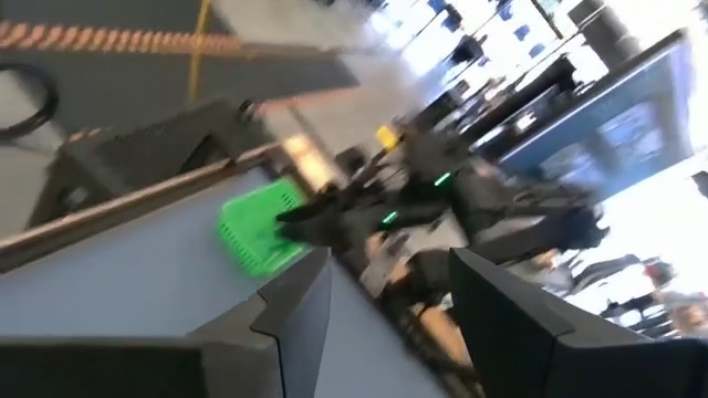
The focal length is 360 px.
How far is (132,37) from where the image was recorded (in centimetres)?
179.4

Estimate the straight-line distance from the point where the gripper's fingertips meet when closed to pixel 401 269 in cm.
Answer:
68.7

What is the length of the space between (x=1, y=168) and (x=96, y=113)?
430mm

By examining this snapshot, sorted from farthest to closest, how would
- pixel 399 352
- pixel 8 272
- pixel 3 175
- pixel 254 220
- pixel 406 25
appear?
pixel 406 25
pixel 3 175
pixel 399 352
pixel 254 220
pixel 8 272

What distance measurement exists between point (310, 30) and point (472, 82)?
209.9 cm

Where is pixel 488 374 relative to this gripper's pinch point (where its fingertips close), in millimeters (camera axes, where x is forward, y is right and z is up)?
(-29, 20, -20)

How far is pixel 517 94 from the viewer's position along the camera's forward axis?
99.2 centimetres

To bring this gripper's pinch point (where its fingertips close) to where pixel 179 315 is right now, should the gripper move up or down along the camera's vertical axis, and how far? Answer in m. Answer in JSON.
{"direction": "down", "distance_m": 0.117}

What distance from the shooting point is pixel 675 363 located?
0.125 feet

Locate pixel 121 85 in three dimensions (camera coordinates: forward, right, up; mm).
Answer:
(1568, -1043, 515)

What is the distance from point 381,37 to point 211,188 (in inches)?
191.76

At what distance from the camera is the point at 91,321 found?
14.24 inches

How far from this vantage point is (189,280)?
18.13 inches

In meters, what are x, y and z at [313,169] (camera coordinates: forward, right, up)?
(0.793, -0.096, 0.072)

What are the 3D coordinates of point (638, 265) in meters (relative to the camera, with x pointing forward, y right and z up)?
(3.743, 2.979, -0.674)

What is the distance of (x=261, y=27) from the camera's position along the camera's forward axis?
2.914m

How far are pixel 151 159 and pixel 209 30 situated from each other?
1.912 metres

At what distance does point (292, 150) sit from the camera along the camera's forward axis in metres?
0.774

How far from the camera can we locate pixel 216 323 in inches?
2.46

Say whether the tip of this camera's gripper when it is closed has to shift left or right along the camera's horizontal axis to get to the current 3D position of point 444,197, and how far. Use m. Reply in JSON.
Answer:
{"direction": "right", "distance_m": 0.093}

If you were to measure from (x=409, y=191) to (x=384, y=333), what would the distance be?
361mm

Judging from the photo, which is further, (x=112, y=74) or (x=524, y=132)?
(x=112, y=74)

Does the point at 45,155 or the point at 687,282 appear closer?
the point at 45,155

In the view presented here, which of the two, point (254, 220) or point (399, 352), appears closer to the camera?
point (254, 220)

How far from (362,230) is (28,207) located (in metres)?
1.186

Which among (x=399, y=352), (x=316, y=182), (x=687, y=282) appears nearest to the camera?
(x=399, y=352)

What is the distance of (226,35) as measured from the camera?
8.061 feet
